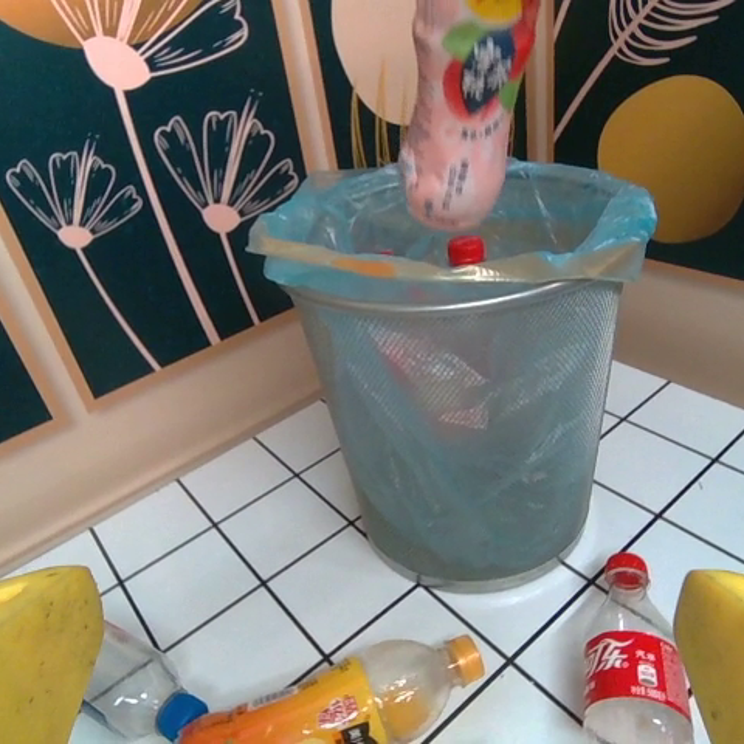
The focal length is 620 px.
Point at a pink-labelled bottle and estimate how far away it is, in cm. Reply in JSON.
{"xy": [461, 115], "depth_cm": 34.5}
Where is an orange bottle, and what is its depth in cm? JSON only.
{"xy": [335, 706], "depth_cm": 38.4}
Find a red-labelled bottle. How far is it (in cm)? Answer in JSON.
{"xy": [620, 659], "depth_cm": 38.2}
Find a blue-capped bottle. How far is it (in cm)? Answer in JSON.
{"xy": [141, 690], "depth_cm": 45.9}
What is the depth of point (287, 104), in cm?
66.0
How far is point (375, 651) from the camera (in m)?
0.420
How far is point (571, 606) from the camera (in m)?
0.485
